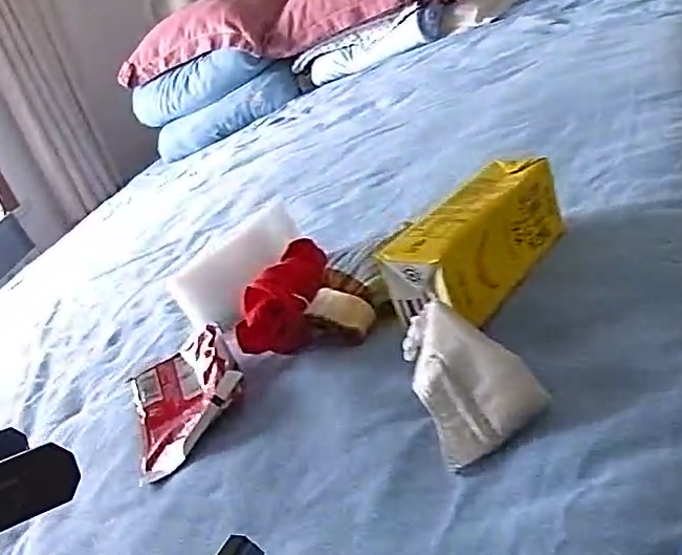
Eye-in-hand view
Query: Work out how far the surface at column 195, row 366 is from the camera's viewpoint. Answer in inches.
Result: 16.5 inches
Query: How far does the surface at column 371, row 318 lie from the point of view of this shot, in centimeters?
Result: 35.0 centimeters
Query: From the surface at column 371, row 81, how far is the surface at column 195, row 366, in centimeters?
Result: 112.8 centimeters
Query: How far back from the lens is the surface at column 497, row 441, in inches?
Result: 9.2 inches
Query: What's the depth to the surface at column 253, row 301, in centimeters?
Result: 37.2 centimeters
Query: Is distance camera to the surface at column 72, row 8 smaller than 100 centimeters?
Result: No
